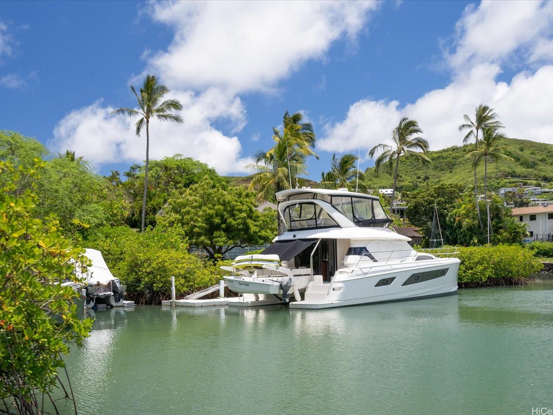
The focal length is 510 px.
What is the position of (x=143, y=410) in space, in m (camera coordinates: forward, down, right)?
(7.77, 3.08, -2.01)

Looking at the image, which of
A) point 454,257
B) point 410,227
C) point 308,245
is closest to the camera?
point 308,245

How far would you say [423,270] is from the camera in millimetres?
21202

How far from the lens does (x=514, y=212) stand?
204ft

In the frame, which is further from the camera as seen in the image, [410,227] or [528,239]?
[528,239]

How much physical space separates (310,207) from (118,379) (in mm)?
12047

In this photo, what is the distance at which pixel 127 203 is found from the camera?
41.5 meters

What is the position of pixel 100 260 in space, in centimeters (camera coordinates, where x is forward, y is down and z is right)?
(2079, 215, -711)

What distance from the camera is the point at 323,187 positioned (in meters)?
38.4

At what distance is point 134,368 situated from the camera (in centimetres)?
1060

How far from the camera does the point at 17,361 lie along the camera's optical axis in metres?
5.56

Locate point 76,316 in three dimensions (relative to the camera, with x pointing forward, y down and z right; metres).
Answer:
(6.01, 1.28, -2.34)

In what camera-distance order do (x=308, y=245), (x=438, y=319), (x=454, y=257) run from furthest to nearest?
(x=454, y=257), (x=308, y=245), (x=438, y=319)

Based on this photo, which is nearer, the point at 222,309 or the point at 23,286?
the point at 23,286

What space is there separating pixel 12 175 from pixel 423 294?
1820 cm

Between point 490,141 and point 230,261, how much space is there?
26593mm

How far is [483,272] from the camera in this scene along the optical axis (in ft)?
92.9

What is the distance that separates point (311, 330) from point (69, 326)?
9156mm

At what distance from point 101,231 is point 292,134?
1322cm

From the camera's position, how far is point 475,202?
47.7 m

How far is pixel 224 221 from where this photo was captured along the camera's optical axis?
95.7 ft

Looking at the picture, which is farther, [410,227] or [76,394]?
[410,227]

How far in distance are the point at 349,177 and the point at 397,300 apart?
2351 centimetres
